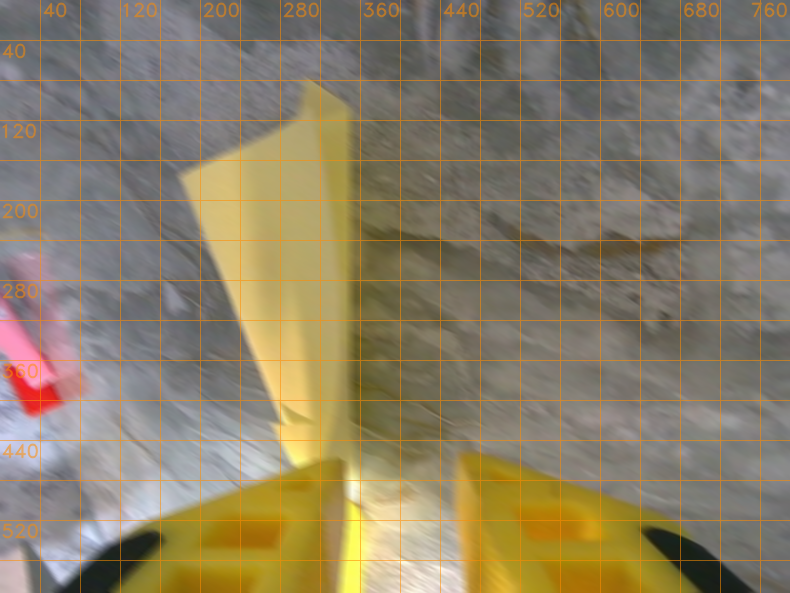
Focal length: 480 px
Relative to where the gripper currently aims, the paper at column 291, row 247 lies 3.7 centimetres left and 1.7 centimetres up.
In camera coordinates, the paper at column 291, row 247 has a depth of 16.3 centimetres.
